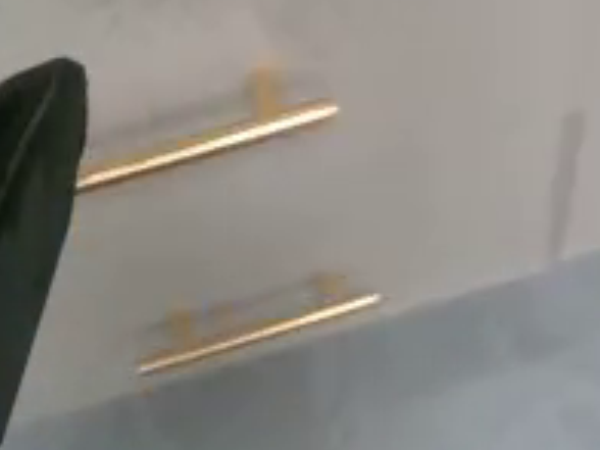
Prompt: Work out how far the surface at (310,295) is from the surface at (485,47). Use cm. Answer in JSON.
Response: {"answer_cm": 26.9}

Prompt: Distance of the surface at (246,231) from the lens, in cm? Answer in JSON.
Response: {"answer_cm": 61.7}

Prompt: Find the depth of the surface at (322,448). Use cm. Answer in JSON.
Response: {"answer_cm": 83.4}

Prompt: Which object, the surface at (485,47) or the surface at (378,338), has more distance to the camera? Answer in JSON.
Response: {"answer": "surface at (378,338)"}

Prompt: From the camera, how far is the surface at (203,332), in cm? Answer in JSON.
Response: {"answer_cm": 73.5}

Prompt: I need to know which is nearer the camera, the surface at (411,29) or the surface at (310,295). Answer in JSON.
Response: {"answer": "surface at (411,29)"}

